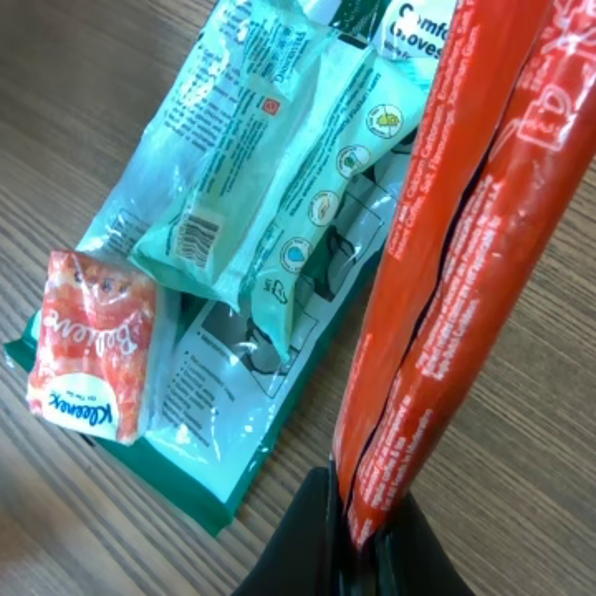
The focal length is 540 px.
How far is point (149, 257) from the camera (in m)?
0.212
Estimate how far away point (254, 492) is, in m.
0.243
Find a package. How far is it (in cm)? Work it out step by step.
Pixel: (108, 313)
Opposite edges: (87, 433), (117, 267)
Apparent size = sqrt((117 - 87)**2 + (433 - 267)**2) = 169 px
True size ~ 7.0 cm
Depth = focal length * true size / apparent size = 540 * 7.0 / 169 = 22.4 cm
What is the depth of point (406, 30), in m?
0.205
